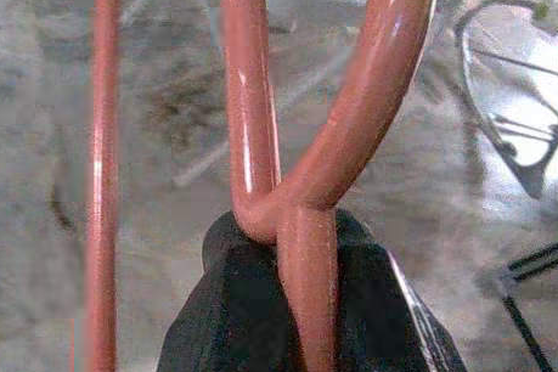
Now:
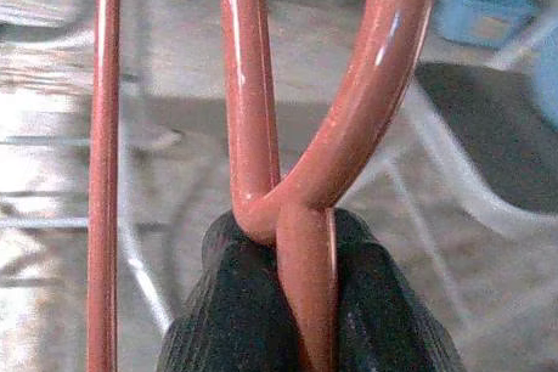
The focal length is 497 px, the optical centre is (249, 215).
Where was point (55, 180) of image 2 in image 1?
out of view
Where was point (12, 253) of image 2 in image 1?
out of view
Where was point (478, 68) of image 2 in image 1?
out of view
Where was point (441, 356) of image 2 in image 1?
on the gripper
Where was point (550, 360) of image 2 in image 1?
hidden
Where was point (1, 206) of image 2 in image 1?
out of view
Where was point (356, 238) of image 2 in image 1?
on the gripper
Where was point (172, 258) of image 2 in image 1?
out of view
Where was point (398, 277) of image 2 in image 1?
on the gripper
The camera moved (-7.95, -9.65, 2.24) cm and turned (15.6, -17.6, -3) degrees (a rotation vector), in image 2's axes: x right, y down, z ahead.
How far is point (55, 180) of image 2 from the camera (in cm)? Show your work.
In image 1: out of view, so can't triangulate
Estimated depth ≈ 104.9 cm
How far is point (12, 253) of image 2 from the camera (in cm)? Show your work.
In image 1: out of view, so can't triangulate
Estimated depth ≈ 91.3 cm
